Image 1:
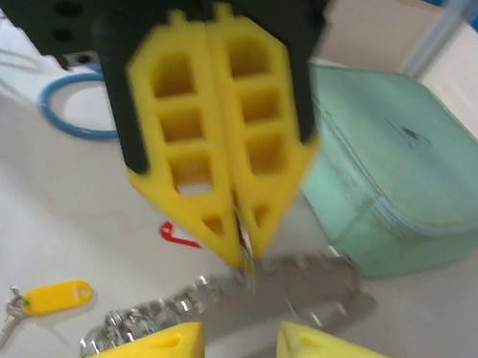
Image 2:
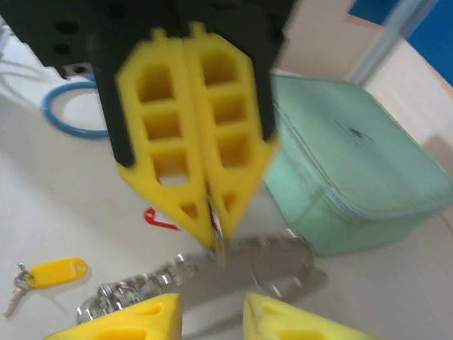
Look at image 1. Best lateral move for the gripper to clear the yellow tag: right.
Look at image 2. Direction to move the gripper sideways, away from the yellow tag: right.
